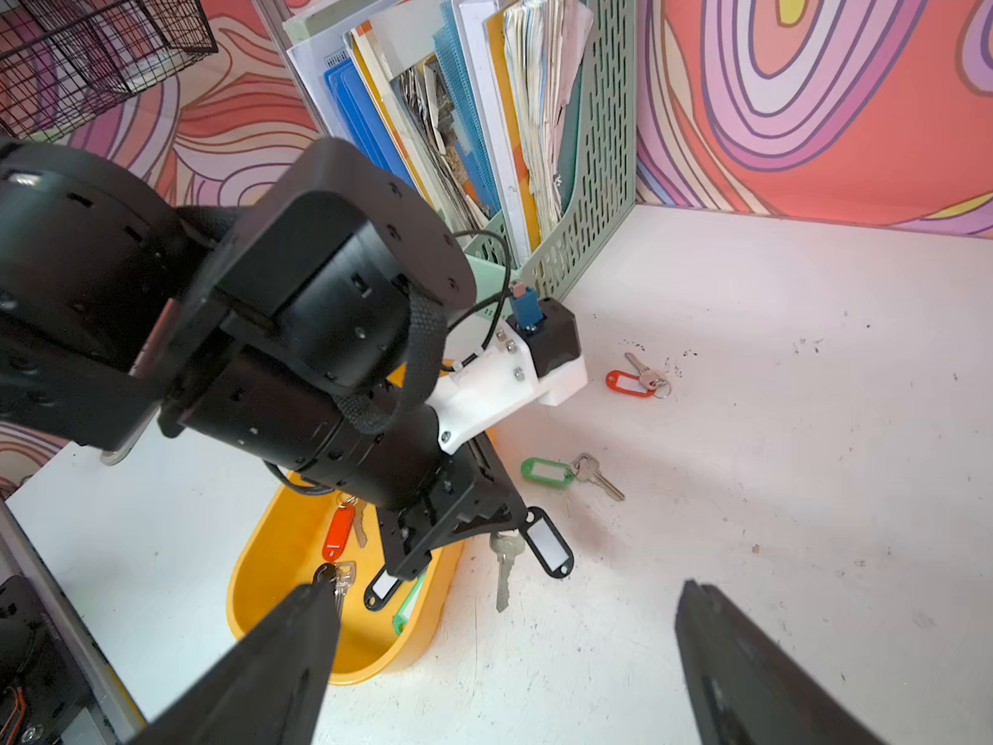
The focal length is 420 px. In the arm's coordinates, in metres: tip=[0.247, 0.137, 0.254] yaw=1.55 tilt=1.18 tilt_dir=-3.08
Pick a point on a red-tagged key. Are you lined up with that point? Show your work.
Red-tagged key: pixel (626, 383)
Where the gripper would land if lowered straight down: (584, 707)
Gap right in the picture ≈ 0.066 m
Gap up in the picture ≈ 0.241 m
Picture right, in the arm's axes = (cos(yaw), sin(yaw)) = (cos(1.55), sin(1.55)) = (0.021, 1.000)
Picture up, in the arm's axes = (-sin(yaw), cos(yaw)) = (-1.000, 0.021)
Move = gap right × picture right + gap up × picture up = 0.066 × (0.021, 1.000) + 0.241 × (-1.000, 0.021) = (-0.240, 0.071) m
Goal = tip + move = (0.247, 0.137) + (-0.240, 0.071) = (0.007, 0.208) m
Distance to move = √((-0.240)² + 0.071²) = 0.250 m
Lined up (within 0.02 m)? 0.250 ≥ 0.02, so no
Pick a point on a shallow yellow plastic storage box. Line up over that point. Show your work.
Shallow yellow plastic storage box: pixel (278, 562)
Where the gripper would land if lowered straight down: (584, 707)
Gap right in the picture ≈ -0.248 m
Gap up in the picture ≈ 0.091 m
Picture right, in the arm's axes = (cos(yaw), sin(yaw)) = (cos(1.55), sin(1.55)) = (0.021, 1.000)
Picture up, in the arm's axes = (-sin(yaw), cos(yaw)) = (-1.000, 0.021)
Move = gap right × picture right + gap up × picture up = -0.248 × (0.021, 1.000) + 0.091 × (-1.000, 0.021) = (-0.096, -0.246) m
Goal = tip + move = (0.247, 0.137) + (-0.096, -0.246) = (0.151, -0.109) m
Distance to move = √((-0.096)² + (-0.246)²) = 0.264 m
Lined up already (within 0.02 m)? 0.264 ≥ 0.02, so no
